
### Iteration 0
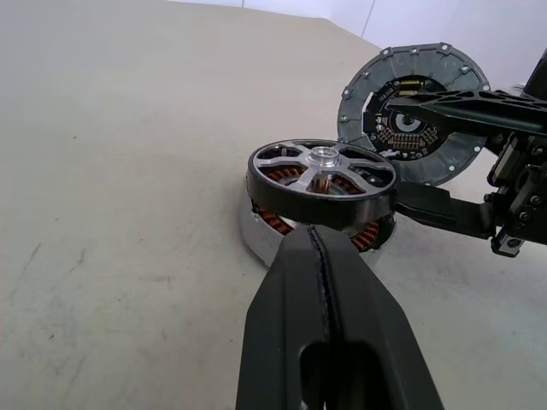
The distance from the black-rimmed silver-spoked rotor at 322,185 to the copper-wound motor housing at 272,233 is 3 cm.
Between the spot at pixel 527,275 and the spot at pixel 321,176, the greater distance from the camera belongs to the spot at pixel 527,275.
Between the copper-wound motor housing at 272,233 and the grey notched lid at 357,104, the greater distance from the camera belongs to the grey notched lid.

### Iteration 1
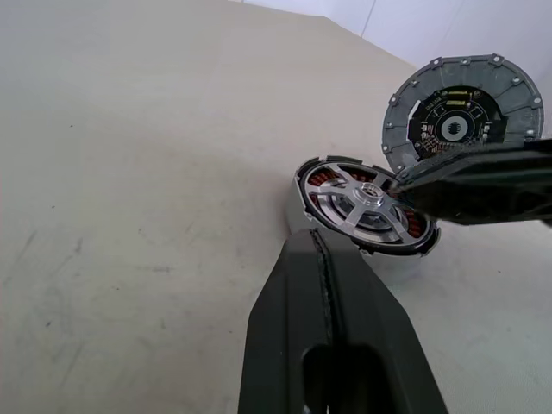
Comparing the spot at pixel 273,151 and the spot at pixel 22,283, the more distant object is the spot at pixel 273,151.
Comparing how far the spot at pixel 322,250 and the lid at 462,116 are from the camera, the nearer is the spot at pixel 322,250.

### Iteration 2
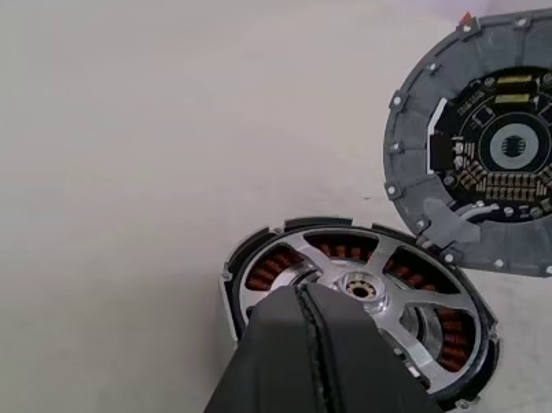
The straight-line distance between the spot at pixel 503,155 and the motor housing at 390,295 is 5 cm.
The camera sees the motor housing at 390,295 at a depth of 16 cm.
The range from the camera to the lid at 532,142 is 16 cm.
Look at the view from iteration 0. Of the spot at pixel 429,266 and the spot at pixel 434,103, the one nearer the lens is the spot at pixel 434,103.
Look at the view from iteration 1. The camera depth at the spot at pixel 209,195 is 20 cm.
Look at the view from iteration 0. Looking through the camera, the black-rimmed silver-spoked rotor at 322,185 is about 16 cm away.
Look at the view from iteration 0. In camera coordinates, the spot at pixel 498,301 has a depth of 19 cm.
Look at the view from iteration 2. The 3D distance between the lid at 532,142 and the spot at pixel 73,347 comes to 15 cm.
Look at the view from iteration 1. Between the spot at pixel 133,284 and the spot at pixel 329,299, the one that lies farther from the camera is the spot at pixel 133,284.
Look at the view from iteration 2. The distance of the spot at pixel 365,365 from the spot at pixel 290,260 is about 10 cm.
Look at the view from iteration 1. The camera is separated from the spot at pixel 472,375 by 15 cm.
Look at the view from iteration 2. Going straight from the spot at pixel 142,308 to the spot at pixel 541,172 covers 13 cm.
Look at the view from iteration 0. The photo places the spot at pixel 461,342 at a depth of 16 cm.
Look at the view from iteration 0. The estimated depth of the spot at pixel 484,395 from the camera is 14 cm.
